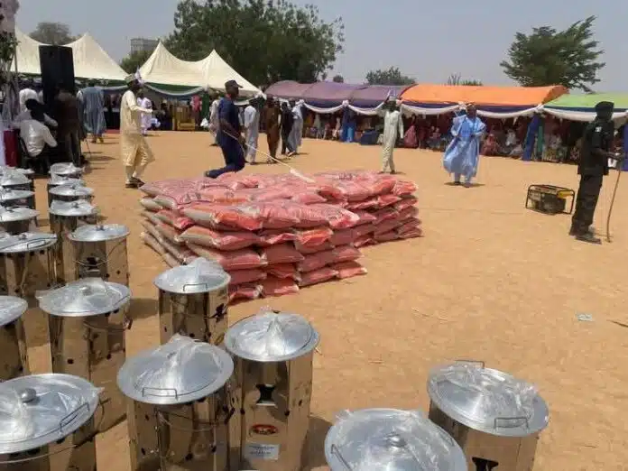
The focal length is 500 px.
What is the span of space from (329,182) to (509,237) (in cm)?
279

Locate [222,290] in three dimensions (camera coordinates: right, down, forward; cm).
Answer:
(-49, 30, 269)

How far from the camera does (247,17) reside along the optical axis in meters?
35.1

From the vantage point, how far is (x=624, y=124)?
15.4 metres

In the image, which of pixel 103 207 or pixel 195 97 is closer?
pixel 103 207

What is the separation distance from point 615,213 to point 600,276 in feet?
14.0

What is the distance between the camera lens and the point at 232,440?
7.25 feet

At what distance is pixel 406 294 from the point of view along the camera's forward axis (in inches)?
181

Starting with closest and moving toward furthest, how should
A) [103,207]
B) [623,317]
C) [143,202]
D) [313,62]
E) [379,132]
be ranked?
[623,317] < [143,202] < [103,207] < [379,132] < [313,62]

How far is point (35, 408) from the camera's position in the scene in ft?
5.32

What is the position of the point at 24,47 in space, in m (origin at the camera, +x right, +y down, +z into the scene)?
(-10.65, -6.93, 18.41)

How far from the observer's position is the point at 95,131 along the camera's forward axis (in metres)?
15.8

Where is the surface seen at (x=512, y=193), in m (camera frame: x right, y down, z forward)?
(4.13, -0.88, 10.43)

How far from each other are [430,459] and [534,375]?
6.98 ft

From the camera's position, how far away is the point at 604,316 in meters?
4.35

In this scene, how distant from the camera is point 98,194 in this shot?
797 centimetres

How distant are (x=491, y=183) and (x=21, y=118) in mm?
9854

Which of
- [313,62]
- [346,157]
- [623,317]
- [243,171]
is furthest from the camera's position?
[313,62]

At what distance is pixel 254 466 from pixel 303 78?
1412 inches

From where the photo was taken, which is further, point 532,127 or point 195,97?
point 195,97

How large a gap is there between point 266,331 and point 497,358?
2087 millimetres

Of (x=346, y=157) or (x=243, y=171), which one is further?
(x=346, y=157)

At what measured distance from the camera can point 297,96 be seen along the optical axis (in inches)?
941
